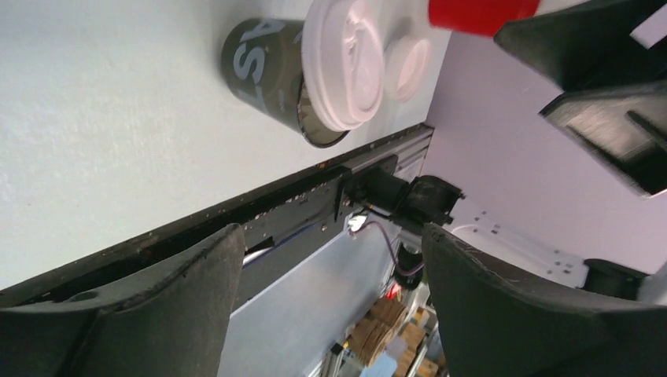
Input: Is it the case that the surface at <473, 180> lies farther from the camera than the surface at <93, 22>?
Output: Yep.
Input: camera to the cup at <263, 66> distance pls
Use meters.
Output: 0.217 meters.
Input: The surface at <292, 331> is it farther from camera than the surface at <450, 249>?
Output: Yep.
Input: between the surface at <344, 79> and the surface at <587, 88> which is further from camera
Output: The surface at <587, 88>.
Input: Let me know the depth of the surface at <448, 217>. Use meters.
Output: 0.497 meters.
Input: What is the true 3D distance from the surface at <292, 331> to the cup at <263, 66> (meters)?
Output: 0.484 meters.
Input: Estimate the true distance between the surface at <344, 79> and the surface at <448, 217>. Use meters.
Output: 0.355 meters.
